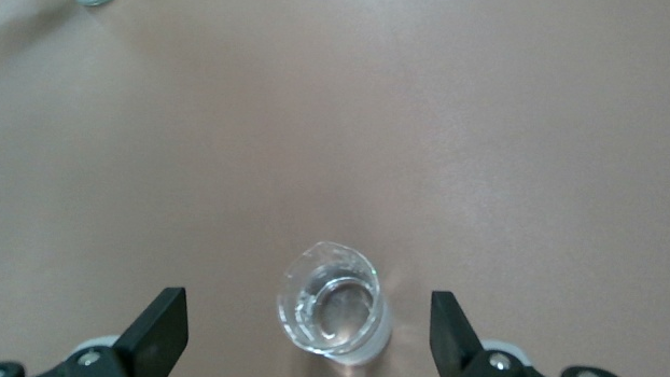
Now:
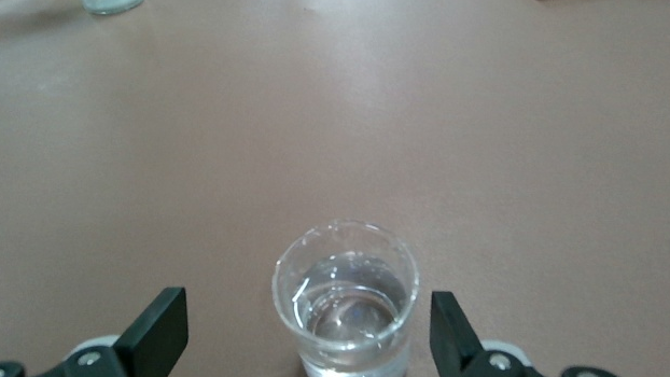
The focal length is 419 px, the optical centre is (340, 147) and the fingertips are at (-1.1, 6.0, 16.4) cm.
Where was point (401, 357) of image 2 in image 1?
[386, 327]
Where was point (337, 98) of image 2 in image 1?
[327, 78]
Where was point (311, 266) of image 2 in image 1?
[307, 278]
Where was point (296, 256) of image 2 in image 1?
[296, 272]
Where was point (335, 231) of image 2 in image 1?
[321, 251]
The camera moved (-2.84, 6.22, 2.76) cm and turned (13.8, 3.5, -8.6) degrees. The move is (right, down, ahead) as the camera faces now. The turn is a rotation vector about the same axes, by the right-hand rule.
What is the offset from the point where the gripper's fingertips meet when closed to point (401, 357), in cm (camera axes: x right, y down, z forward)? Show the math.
Match in image 1: (386, 327)
Lens distortion: small
Corrected for the turn = (386, 327) rotated by (-13.8, -3.5, 8.6) degrees = (325, 466)
Shift in y = 466 − 357 = 109 px
Pixels from centre = 466 − 147 = 319 px
Depth = (focal length × move down − pixels from centre × move ahead) / shift = (419 × 6.22 − 319 × 2.76) / 109 = (2606.18 − 880.44) / 109 = 1725.74 / 109 = 15.8 cm
Right of the camera = (x − centre x) × depth / focal length = (401 − 340) × 15.8 / 419 = 2.3 cm
Down from the camera = (y − centre y) × depth / focal length = (357 − 147) × 15.8 / 419 = 7.9 cm
Offset = (right, down, depth) − fingertips = (2.3, 7.9, 15.8) − (-1.1, 6.0, 16.4) = (3.4, 1.9, -0.6) cm
Between the fingers? no
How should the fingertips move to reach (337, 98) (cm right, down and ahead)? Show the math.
Match in image 1: (327, 78)
Lens distortion: small
Corrected for the turn = (327, 78) rotated by (-13.8, -3.5, 8.6) degrees = (304, 176)
Shift in y = 176 − 98 = 78 px
Pixels from centre = 176 − 147 = 29 px
Depth = (focal length × move down − pixels from centre × move ahead) / shift = (419 × 6.22 − 29 × 2.76) / 78 = (2606.18 − 80.04) / 78 = 2526.14 / 78 = 32.4 cm
Right of the camera = (x − centre x) × depth / focal length = (337 − 340) × 32.4 / 419 = -0.2 cm
Down from the camera = (y − centre y) × depth / focal length = (98 − 147) × 32.4 / 419 = -3.8 cm
Offset = (right, down, depth) − fingertips = (-0.2, -3.8, 32.4) − (-1.1, 6.0, 16.4) = (0.9, -9.8, 16.0) cm
Between the fingers? no
